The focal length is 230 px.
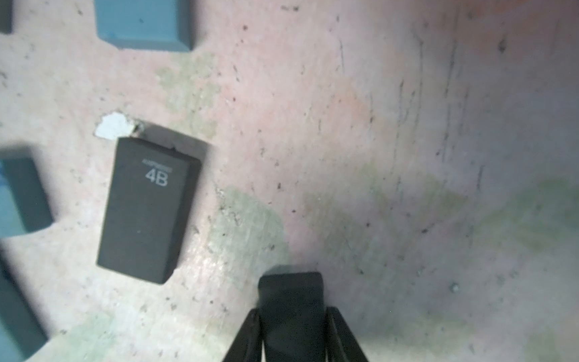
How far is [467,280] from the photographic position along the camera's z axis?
95mm

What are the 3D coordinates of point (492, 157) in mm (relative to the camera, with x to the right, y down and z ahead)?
(78, -8, 87)

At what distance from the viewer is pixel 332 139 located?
0.08m

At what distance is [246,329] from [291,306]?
1.7 centimetres

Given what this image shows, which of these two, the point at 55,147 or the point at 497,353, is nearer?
the point at 55,147

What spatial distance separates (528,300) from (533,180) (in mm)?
50

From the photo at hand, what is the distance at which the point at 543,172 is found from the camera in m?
0.09

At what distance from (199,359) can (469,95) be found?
0.484 feet

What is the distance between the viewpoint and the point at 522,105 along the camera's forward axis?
8.5 cm

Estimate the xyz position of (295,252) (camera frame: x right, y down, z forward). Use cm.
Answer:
(0.2, 2.7, 9.1)

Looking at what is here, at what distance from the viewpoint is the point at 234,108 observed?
0.08m

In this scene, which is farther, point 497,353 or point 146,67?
point 497,353

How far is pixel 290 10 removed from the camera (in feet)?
0.25

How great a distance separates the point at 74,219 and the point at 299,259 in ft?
0.29

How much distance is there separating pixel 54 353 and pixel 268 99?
5.33 inches

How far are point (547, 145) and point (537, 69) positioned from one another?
2.7cm

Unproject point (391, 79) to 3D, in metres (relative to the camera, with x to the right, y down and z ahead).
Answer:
(0.036, -0.033, 0.082)

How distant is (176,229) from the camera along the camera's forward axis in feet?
0.27

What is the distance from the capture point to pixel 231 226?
0.09 meters

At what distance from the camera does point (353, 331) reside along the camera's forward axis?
0.320ft
